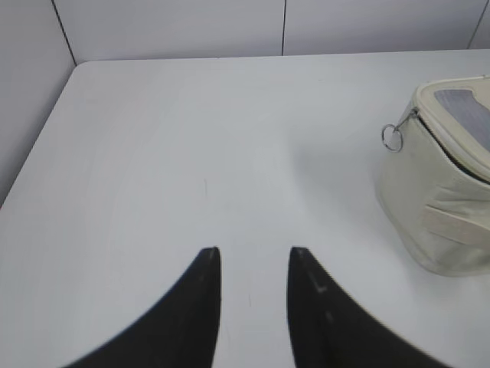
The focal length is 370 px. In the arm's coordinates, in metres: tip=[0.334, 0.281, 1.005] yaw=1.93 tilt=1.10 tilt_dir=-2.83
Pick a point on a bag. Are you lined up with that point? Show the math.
Bag: at (448, 199)
Spot straight below the gripper: below the picture
Offset right in the picture ≈ 0.184 m
Offset up in the picture ≈ 0.150 m
Picture right, in the arm's axes = (cos(yaw), sin(yaw)) = (cos(1.93), sin(1.93)) = (-0.352, 0.936)
Picture up, in the arm's axes = (-sin(yaw), cos(yaw)) = (-0.936, -0.352)
Move = offset right × picture right + offset up × picture up = 0.184 × (-0.352, 0.936) + 0.150 × (-0.936, -0.352) = (-0.205, 0.119) m
New position = tip + move = (0.334, 0.281) + (-0.205, 0.119) = (0.129, 0.400) m
Distance to move = √((-0.205)² + 0.119²) = 0.237 m
Lined up (within 0.02 m)? 0.237 ≥ 0.02, so no
